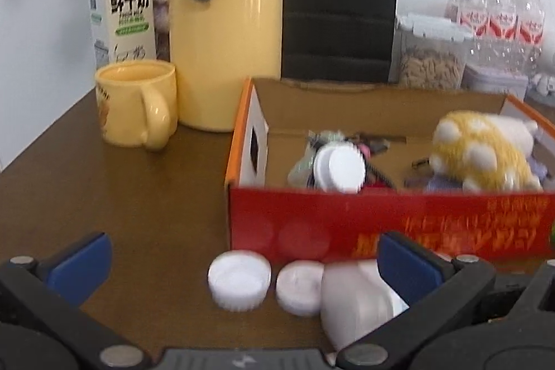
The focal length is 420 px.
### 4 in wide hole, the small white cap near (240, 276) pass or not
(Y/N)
Y.

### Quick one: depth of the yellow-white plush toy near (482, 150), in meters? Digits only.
0.280

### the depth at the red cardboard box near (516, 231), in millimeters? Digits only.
262

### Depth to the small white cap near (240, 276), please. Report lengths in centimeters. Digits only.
25.9

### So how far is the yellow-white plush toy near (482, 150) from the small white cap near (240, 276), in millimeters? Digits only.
201

